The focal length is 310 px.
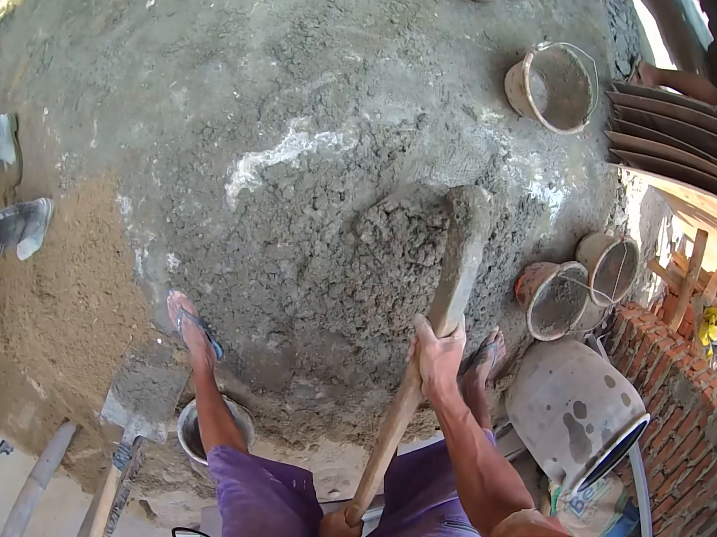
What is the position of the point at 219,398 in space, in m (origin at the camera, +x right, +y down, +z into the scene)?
(-0.347, 0.328, 0.670)

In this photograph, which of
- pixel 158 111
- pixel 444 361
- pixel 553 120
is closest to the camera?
pixel 444 361

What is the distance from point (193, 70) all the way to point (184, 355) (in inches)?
31.27

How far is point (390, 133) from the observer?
656 mm

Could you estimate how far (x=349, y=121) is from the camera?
637 mm

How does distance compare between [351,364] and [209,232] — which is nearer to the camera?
[209,232]

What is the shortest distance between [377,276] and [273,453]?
0.74 metres

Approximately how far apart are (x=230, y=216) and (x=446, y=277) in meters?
0.48

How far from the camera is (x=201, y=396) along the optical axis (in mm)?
634

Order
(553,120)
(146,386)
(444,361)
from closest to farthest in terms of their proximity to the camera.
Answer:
(444,361) → (553,120) → (146,386)

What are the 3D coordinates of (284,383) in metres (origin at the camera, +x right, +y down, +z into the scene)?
(-0.232, 0.364, 0.911)

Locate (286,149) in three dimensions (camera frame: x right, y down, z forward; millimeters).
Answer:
(-150, -254, 609)

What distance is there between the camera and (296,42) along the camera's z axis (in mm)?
558

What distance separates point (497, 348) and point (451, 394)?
58.1 cm

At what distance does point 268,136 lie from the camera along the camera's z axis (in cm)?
58.6

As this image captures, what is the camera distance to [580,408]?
2.009ft

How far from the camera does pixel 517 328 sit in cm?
92.3

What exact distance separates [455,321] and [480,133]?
0.52 meters

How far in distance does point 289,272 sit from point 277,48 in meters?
0.53

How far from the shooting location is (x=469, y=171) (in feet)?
2.38

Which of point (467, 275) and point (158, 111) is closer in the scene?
point (467, 275)

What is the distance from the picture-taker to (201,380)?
2.225 ft
